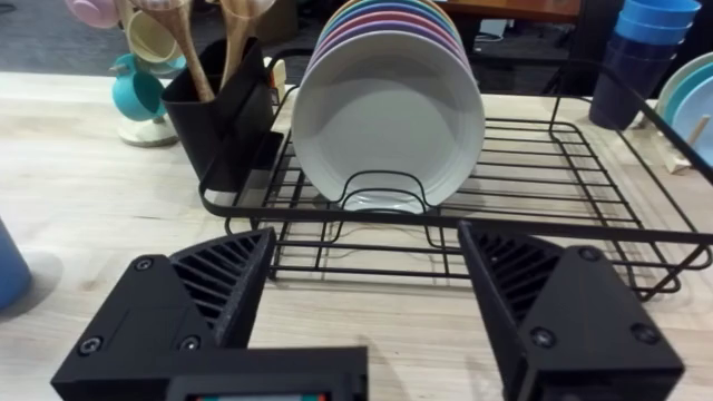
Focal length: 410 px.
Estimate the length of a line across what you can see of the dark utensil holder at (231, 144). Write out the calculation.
Real size ~ 13.0 cm
Edges: (202, 53), (253, 169)
Size in the image = sqrt((253 - 202)**2 + (169 - 53)**2) = 127 px
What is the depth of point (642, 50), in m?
0.477
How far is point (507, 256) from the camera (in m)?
0.150
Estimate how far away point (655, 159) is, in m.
0.501
